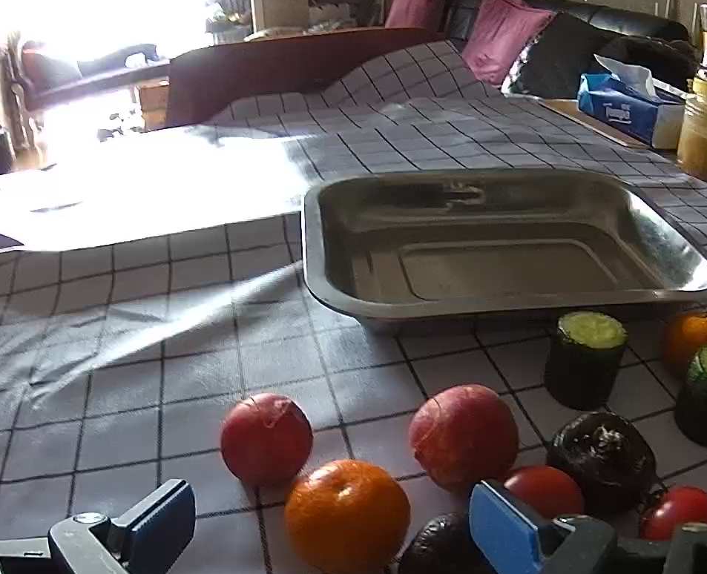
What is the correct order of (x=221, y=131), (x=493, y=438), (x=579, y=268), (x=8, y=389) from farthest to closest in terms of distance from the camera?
1. (x=221, y=131)
2. (x=579, y=268)
3. (x=8, y=389)
4. (x=493, y=438)

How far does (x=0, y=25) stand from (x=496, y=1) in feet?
11.76

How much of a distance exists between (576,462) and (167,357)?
0.20m

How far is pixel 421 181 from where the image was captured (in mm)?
392

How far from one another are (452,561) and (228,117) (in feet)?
2.46

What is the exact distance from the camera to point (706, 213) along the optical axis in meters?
0.43

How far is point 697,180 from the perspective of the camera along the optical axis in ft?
1.60

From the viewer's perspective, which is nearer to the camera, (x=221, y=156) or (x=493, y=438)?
(x=493, y=438)

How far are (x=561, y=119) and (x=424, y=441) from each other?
1.980ft

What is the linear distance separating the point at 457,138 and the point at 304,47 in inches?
17.04

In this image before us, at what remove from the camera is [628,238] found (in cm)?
36.5

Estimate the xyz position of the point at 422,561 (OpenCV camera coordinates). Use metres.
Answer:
(0.021, 0.080, 0.147)

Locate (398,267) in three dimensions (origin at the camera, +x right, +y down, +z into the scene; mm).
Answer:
(28, -12, 344)

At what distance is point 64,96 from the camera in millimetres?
3655

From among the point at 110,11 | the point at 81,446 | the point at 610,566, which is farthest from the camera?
the point at 110,11

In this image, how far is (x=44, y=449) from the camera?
0.722 feet

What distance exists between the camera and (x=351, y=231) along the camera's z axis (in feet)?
1.23

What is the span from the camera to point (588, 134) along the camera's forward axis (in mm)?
610

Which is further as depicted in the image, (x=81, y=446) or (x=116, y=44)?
(x=116, y=44)

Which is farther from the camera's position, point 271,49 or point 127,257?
point 271,49

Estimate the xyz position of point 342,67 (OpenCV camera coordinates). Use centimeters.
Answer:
(-1.6, -35.7, 85.0)

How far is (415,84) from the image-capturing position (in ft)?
2.70

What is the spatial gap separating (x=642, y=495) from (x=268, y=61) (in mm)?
821
